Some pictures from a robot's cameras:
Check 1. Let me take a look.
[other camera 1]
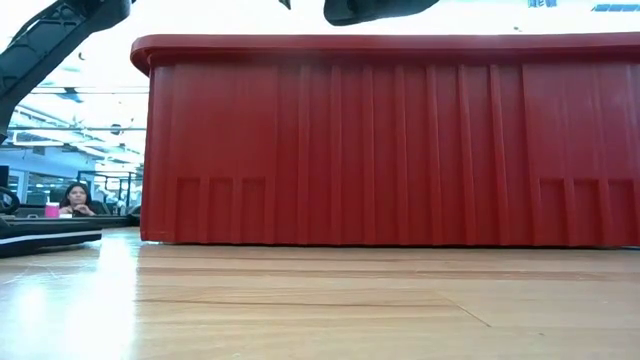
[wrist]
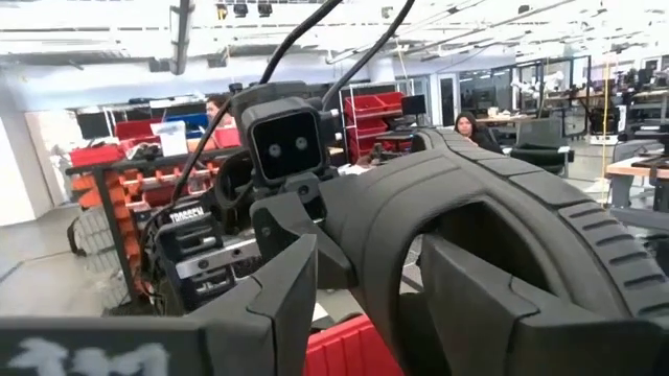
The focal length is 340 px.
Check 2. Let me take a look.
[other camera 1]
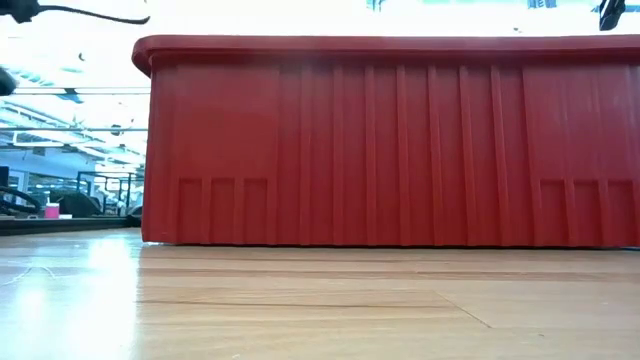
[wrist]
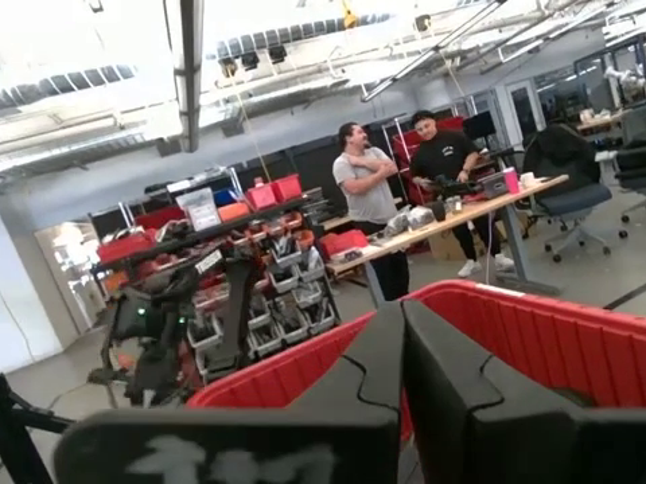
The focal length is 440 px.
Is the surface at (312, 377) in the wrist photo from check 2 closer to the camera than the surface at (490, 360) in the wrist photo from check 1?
No.

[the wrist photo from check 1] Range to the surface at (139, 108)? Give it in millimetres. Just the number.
3931

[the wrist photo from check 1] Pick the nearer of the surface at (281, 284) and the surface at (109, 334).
surface at (109, 334)

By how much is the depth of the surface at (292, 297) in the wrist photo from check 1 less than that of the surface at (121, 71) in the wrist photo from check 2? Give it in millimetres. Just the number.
3680

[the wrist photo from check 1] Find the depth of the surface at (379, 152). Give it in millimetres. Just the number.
3171

